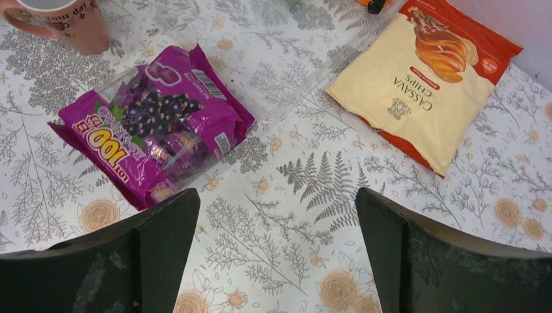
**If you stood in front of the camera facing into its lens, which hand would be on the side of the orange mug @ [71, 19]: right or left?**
right

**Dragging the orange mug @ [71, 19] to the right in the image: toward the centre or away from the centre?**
toward the centre

